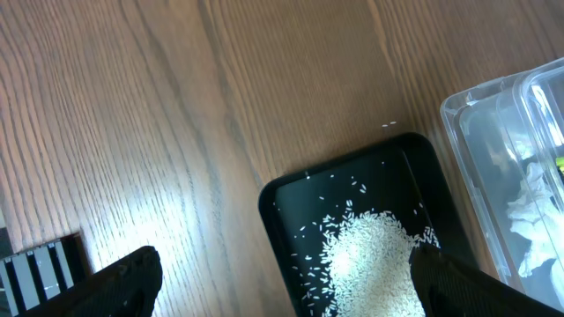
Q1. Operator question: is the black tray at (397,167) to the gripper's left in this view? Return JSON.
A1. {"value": false}

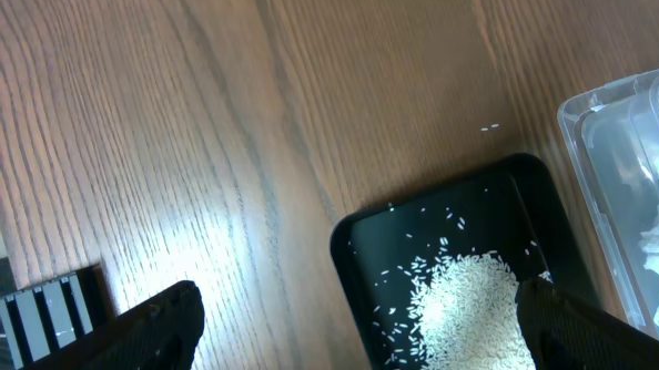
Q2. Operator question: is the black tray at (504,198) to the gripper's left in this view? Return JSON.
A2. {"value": false}

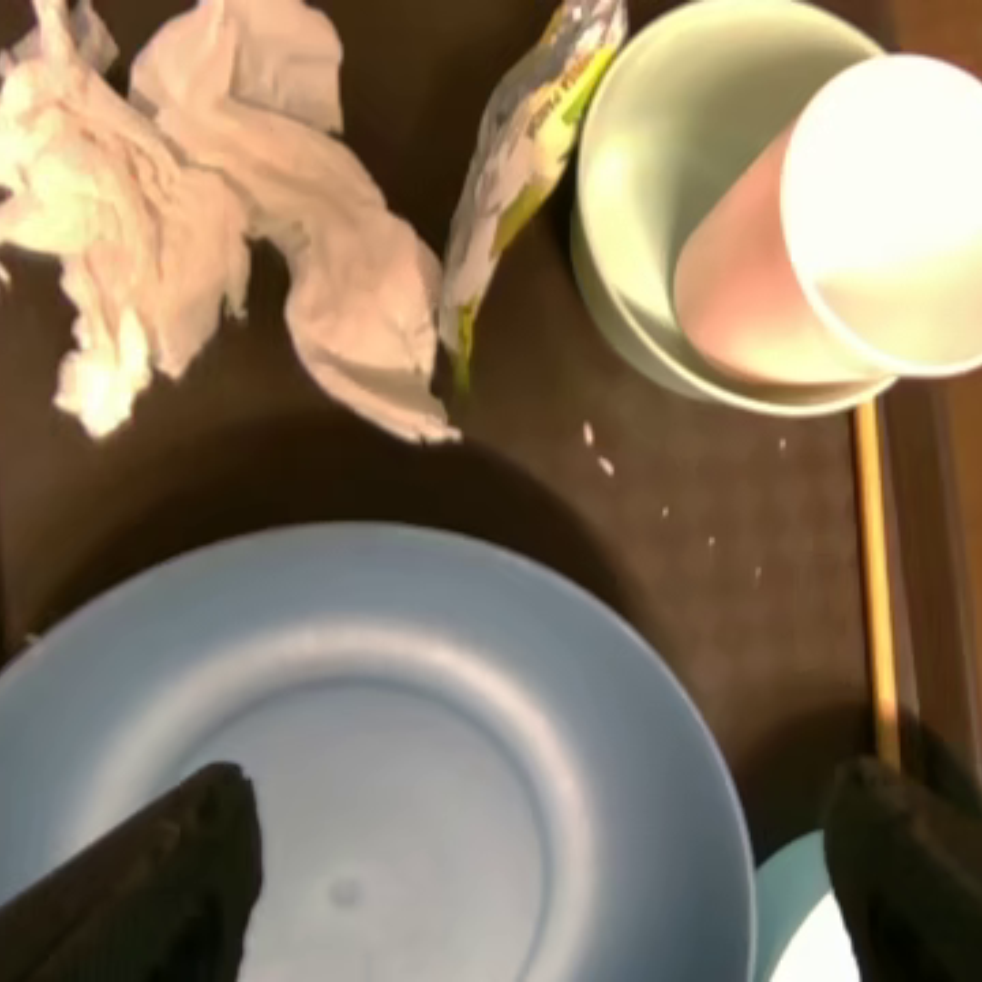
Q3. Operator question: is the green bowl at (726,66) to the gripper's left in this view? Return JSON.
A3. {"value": false}

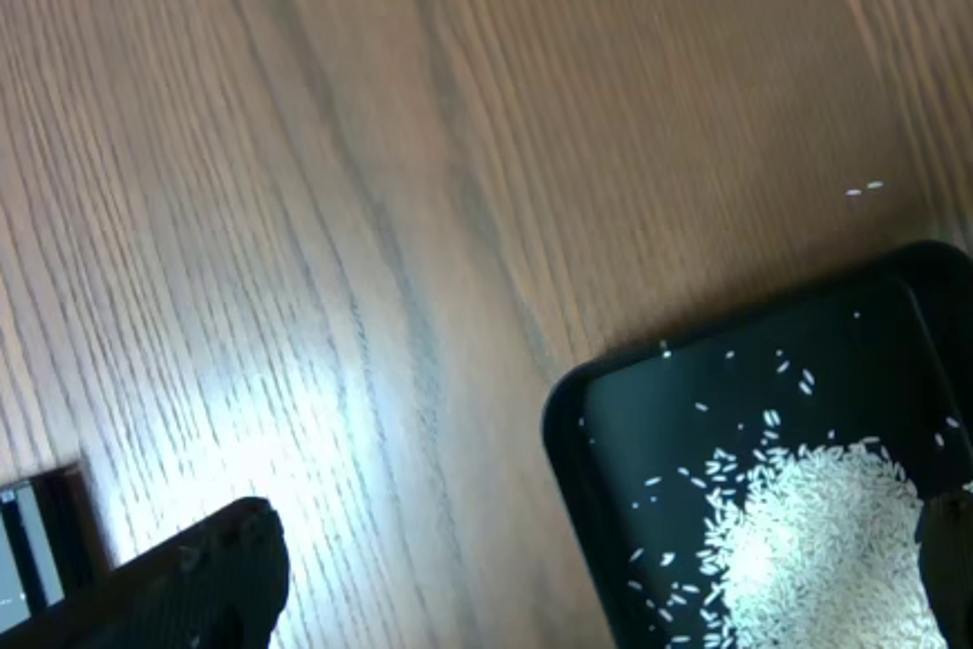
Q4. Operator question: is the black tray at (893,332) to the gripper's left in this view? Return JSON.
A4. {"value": false}

